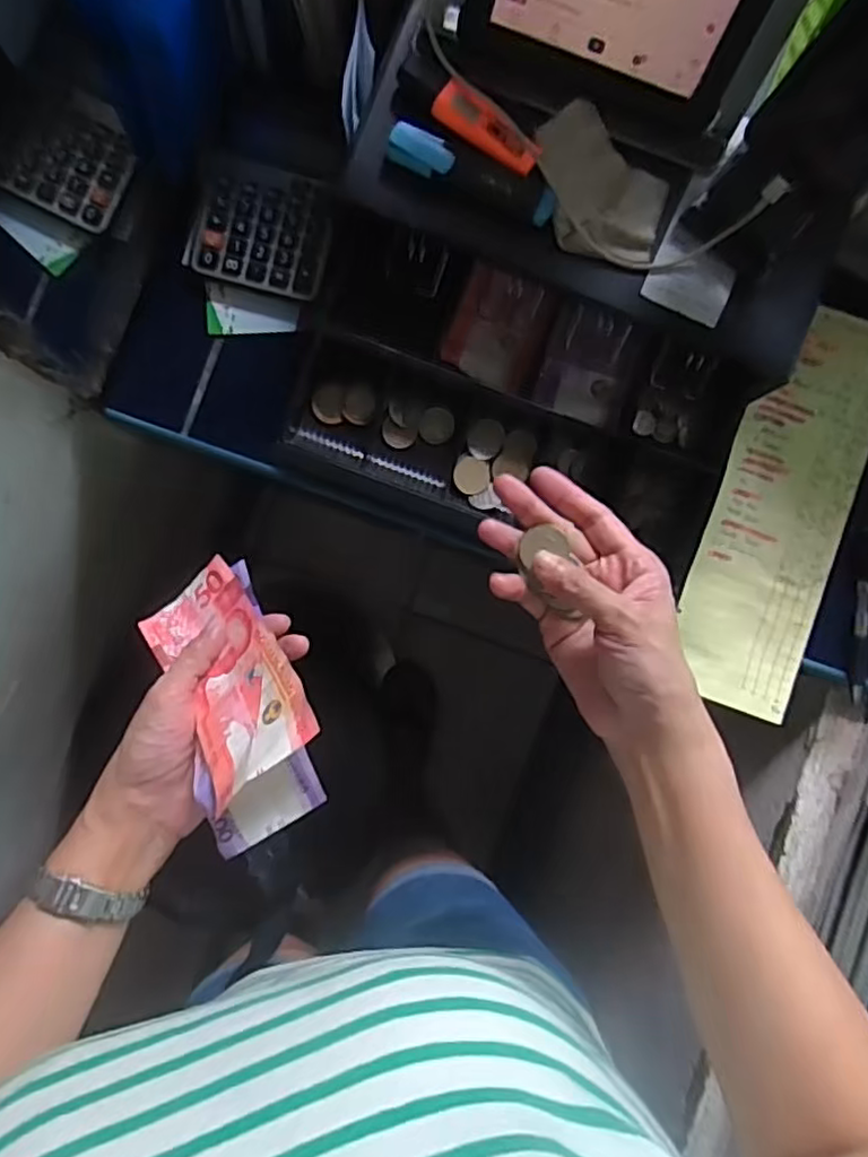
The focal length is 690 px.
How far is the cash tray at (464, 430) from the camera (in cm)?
51.6
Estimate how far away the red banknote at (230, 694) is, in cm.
37.6
